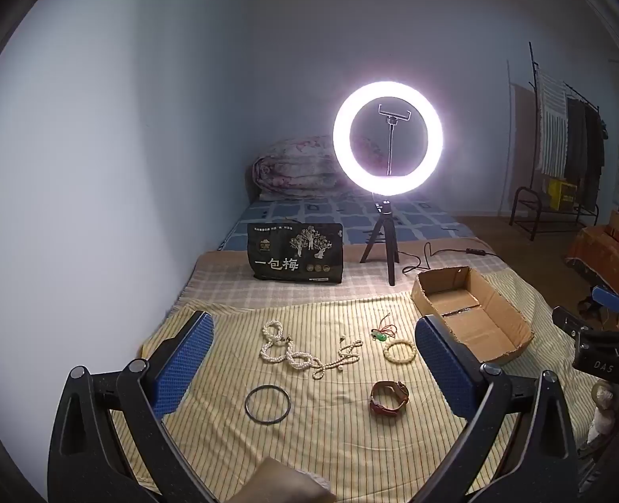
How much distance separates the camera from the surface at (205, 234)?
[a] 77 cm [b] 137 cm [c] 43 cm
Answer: [a]
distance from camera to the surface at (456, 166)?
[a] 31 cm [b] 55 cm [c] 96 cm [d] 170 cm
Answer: [d]
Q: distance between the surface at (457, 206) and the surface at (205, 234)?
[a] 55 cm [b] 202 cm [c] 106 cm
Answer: [b]
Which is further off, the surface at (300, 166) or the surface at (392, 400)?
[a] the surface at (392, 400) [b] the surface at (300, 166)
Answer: [b]
